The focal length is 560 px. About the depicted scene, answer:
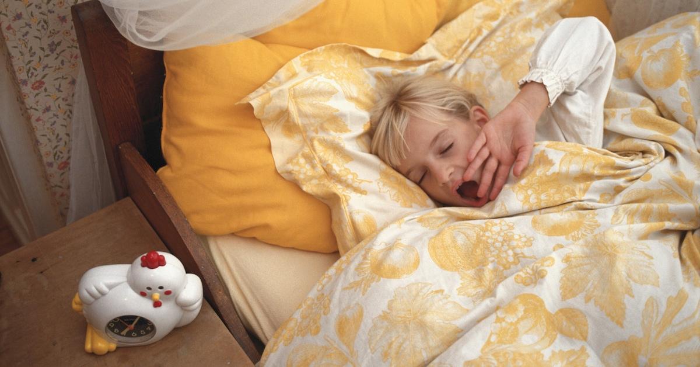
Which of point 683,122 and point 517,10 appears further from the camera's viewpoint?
point 517,10

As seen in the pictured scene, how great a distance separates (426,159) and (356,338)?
39 cm

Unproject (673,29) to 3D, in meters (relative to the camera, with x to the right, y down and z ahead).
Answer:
(0.65, -0.31, 1.13)

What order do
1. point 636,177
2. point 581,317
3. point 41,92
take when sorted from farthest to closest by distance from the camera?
point 41,92, point 636,177, point 581,317

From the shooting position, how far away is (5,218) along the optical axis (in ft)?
5.46

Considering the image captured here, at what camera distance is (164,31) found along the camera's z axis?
930 mm

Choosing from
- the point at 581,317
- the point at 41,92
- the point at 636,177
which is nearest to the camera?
the point at 581,317

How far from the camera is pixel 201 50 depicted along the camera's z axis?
3.38ft

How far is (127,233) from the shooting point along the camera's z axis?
1.09 meters

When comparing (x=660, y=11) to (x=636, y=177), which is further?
(x=660, y=11)

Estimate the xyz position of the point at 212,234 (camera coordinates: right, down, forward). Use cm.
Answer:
(-26, 10, 105)

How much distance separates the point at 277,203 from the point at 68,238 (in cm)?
41

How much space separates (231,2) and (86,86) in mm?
413

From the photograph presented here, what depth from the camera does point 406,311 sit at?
839mm

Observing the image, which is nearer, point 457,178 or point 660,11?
point 457,178

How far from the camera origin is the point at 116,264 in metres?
0.96

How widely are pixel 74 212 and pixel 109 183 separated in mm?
106

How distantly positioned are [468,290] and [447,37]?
61 centimetres

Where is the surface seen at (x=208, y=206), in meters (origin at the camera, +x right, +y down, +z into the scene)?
(-0.26, 0.04, 1.03)

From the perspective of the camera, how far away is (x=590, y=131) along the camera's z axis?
106 cm

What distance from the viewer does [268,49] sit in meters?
1.09

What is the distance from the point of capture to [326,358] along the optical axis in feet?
2.84

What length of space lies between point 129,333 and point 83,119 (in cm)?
54
